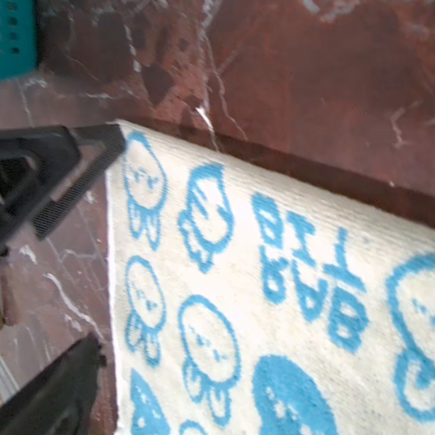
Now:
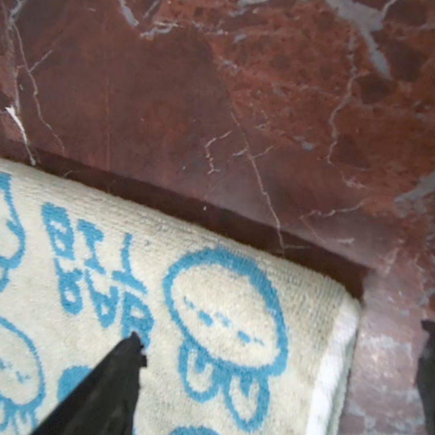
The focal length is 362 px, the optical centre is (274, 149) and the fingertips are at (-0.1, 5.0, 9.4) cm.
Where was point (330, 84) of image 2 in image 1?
out of view
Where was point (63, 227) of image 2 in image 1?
[272, 217]
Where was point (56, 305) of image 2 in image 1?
[258, 292]
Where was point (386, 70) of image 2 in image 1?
out of view
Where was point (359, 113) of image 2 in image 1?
out of view
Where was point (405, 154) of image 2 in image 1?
out of view
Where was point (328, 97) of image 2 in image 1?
out of view
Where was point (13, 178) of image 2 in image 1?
[225, 168]
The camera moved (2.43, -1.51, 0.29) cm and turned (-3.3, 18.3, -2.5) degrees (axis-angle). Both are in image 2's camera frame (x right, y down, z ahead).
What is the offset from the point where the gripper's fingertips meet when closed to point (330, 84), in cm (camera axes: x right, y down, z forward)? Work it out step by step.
Same point in image 1: out of view, so can't triangulate
Estimated depth ≈ 10.7 cm
Right of the camera = (x - centre x) × depth / focal length = (330 - 274) × 10.7 / 362 = 1.7 cm
Down from the camera = (y - centre y) × depth / focal length = (84 - 149) × 10.7 / 362 = -1.9 cm
From the fingertips = (right, down, depth) - fingertips = (1.7, -1.9, 10.7) - (-0.1, 5.0, 9.4) = (1.8, -6.9, 1.3) cm
Between the fingers? no
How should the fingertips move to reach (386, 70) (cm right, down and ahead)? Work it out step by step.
Same point in image 1: out of view, so can't triangulate
Estimated depth ≈ 10.1 cm
Right of the camera = (x - centre x) × depth / focal length = (386 - 274) × 10.1 / 362 = 3.1 cm
Down from the camera = (y - centre y) × depth / focal length = (70 - 149) × 10.1 / 362 = -2.2 cm
From the fingertips = (right, down, depth) - fingertips = (3.1, -2.2, 10.1) - (-0.1, 5.0, 9.4) = (3.2, -7.2, 0.7) cm
Between the fingers? no
